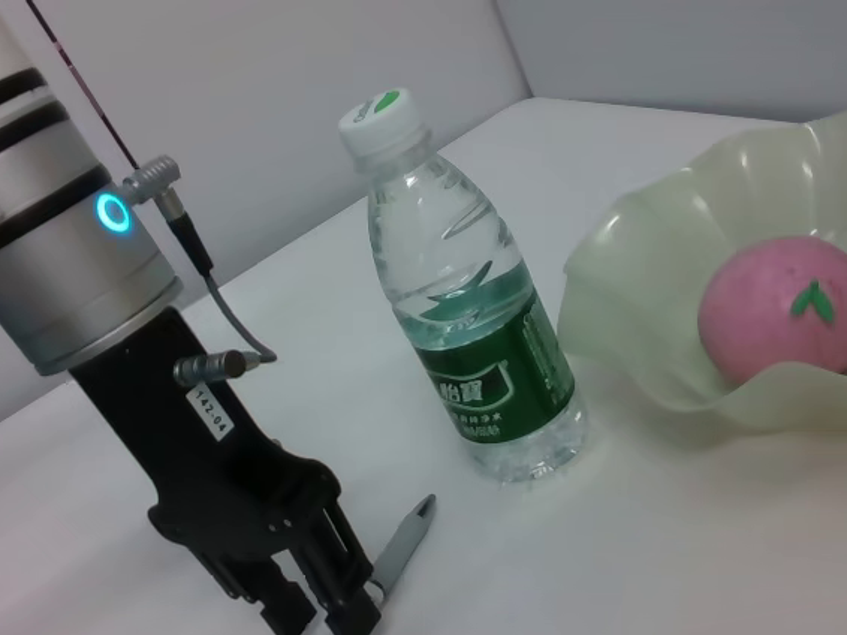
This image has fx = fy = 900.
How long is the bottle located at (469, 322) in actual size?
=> 18.0 centimeters
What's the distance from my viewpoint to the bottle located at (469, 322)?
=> 36.9 centimeters
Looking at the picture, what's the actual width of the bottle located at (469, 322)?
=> 5.8 centimeters
